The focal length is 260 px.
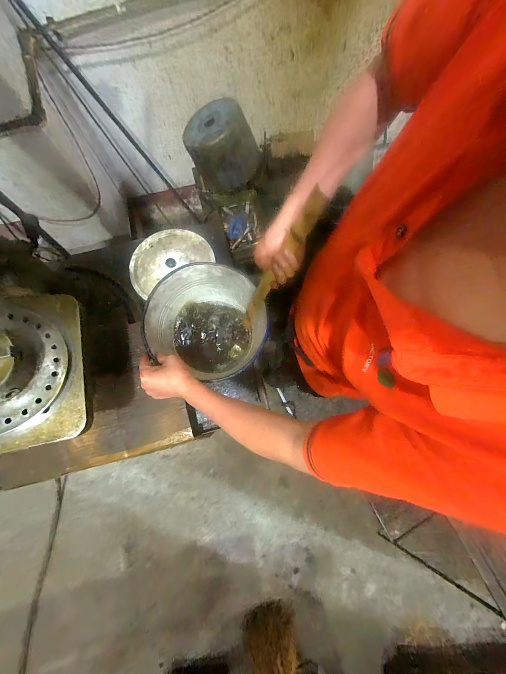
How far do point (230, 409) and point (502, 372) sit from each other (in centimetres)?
32.9

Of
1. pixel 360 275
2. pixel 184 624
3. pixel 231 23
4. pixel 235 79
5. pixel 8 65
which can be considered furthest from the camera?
pixel 184 624

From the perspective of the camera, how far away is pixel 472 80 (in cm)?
18.0

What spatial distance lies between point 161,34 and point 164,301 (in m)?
0.919

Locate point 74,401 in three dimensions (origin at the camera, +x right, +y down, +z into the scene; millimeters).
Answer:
(-316, 114, 455)

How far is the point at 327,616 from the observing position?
3.909 feet

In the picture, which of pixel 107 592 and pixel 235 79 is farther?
pixel 107 592

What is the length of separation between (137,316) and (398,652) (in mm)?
1824

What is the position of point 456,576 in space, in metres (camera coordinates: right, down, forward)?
(0.910, 1.075, 1.152)

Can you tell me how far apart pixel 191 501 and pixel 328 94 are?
6.632 ft

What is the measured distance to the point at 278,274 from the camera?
0.442 m

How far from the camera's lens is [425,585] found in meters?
1.166

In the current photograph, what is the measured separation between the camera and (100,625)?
3.817 ft

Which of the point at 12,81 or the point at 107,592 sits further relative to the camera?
the point at 107,592

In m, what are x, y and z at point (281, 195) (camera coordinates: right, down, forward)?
(0.118, -0.592, 1.073)

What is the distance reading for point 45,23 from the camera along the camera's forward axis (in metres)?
0.712

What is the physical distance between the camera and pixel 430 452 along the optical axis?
0.203 metres

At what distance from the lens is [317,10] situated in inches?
34.91

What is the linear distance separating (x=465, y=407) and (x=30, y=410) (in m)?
0.571

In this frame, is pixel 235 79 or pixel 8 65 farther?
pixel 235 79

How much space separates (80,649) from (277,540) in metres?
0.982

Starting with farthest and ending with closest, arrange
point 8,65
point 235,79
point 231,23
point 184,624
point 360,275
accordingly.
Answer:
point 184,624
point 235,79
point 231,23
point 8,65
point 360,275

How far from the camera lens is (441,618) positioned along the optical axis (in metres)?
1.128
